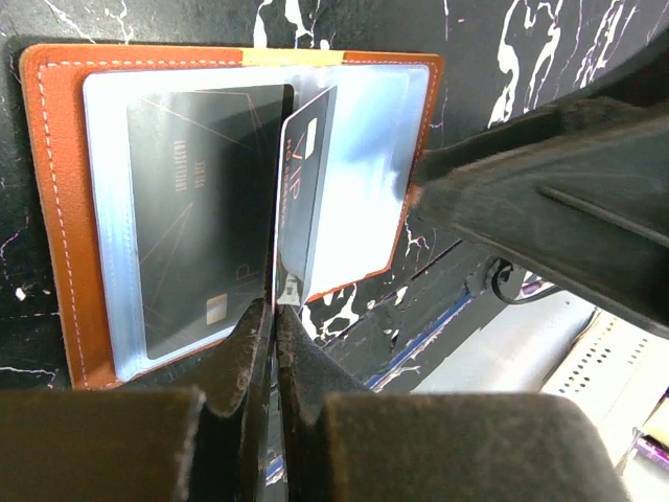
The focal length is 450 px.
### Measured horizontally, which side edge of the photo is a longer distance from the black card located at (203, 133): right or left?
Right

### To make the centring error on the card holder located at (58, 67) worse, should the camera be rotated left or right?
Right

